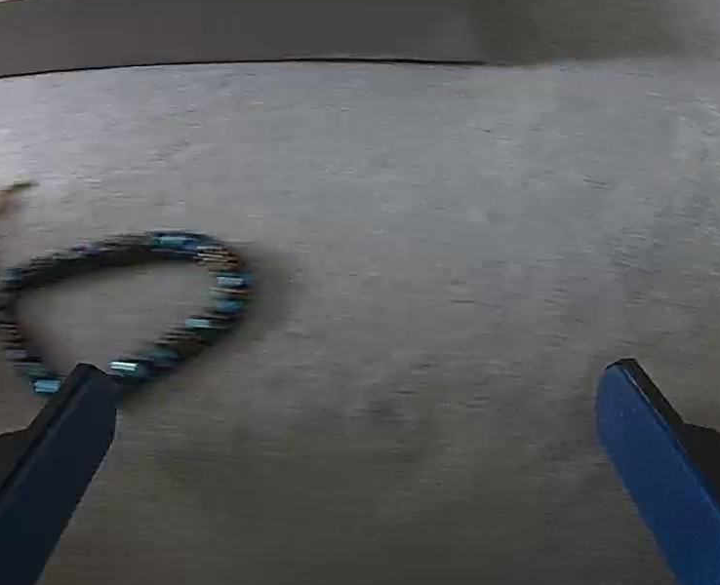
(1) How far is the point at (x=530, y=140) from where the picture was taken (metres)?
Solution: About 0.168 metres
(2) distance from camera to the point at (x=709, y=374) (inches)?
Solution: About 4.8 inches
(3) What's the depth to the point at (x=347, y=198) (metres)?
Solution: About 0.159 metres
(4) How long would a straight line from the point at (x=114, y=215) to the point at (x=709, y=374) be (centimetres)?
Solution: About 16.0 centimetres
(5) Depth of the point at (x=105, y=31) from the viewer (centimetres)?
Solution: About 18.6 centimetres
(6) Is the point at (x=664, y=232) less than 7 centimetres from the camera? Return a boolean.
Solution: False
